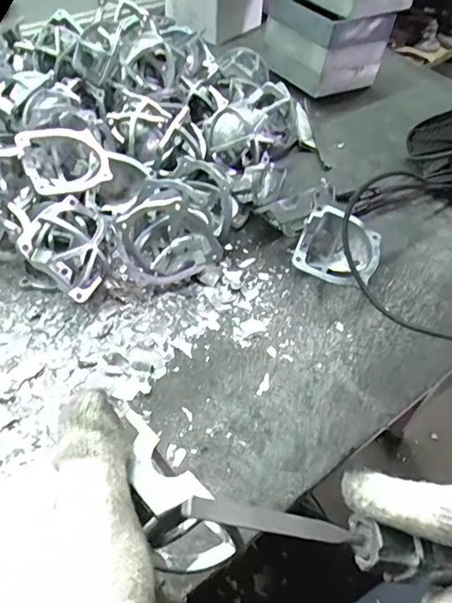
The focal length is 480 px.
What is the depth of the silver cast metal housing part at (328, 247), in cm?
48.3
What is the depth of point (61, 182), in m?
0.456
